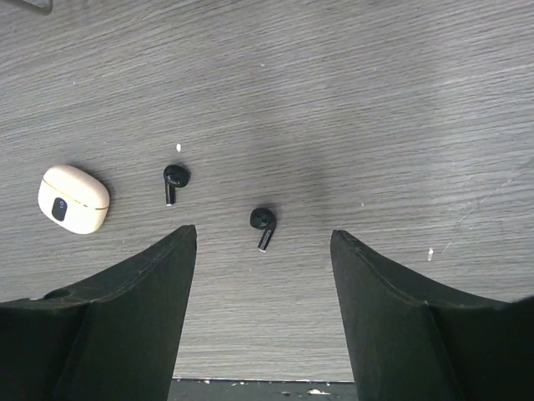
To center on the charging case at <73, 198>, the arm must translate left.
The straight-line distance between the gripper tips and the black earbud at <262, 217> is 7 cm.
